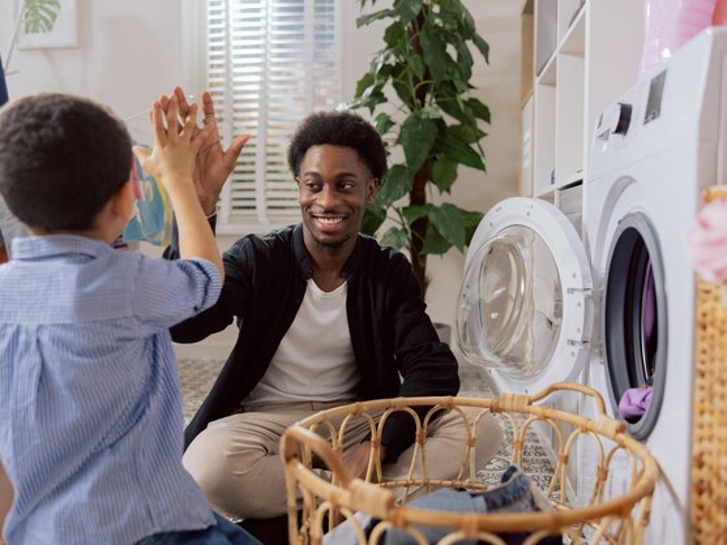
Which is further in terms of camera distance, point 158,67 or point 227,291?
point 158,67

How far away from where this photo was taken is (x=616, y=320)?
1230mm

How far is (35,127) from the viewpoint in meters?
0.71

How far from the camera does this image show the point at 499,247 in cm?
170

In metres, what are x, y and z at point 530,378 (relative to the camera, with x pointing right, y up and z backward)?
(0.33, -0.21, -1.41)

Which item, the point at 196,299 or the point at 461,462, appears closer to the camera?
the point at 196,299

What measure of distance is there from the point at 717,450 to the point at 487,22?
253cm

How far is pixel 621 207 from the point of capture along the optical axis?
117 cm

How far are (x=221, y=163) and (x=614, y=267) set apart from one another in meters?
0.67

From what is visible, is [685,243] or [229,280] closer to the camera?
[685,243]

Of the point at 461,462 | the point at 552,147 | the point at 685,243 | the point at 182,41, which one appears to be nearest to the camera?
the point at 685,243

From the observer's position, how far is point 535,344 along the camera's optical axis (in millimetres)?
1553

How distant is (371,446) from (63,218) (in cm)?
67

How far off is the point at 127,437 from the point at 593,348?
2.90ft

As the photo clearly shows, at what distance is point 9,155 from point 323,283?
2.64 feet

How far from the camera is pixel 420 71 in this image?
2.53 meters

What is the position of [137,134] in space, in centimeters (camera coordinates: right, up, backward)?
(-88, 54, -278)

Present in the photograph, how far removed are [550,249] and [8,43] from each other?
2.96 metres

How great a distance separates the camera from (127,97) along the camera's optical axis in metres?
3.21

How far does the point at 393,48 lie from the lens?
2597 millimetres

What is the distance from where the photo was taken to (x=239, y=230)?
3.26m

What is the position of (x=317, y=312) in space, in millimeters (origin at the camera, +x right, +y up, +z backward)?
(-92, -80, -1438)

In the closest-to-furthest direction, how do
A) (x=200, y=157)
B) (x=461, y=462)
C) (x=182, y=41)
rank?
(x=200, y=157) → (x=461, y=462) → (x=182, y=41)
